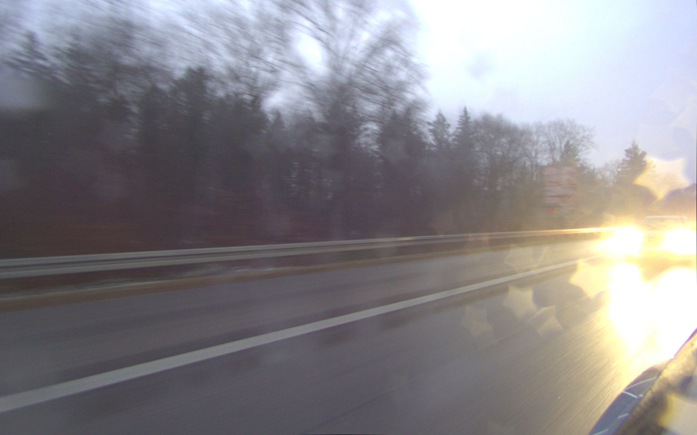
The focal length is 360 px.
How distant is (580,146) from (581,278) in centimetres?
7424

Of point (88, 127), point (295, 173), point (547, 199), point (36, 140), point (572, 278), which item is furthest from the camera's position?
point (295, 173)

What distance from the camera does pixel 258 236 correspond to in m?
14.6

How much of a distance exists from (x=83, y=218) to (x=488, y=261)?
12550 millimetres

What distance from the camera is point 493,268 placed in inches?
411

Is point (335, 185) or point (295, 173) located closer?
point (335, 185)

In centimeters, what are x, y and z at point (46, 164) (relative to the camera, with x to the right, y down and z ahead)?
(-2631, -418, 3191)

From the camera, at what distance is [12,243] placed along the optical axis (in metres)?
9.23

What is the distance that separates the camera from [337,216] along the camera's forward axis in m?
30.2

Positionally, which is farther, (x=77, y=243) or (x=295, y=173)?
(x=295, y=173)

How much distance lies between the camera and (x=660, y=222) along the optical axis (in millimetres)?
12757

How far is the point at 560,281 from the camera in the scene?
8440 mm

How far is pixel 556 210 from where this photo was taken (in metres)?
28.2

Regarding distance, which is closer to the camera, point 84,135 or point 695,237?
point 695,237

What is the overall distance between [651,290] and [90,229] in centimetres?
1418

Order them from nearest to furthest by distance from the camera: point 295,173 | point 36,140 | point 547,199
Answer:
1. point 547,199
2. point 36,140
3. point 295,173

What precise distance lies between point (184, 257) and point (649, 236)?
606 inches

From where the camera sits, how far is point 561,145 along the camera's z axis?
72328 mm

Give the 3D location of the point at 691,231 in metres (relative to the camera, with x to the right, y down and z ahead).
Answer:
(11.86, 0.60, 12.31)

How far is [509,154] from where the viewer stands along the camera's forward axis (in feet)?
128

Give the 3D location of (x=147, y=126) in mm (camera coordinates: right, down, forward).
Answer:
(-16449, -6989, 30196)

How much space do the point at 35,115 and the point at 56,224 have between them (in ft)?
98.5

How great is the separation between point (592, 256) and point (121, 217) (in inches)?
675
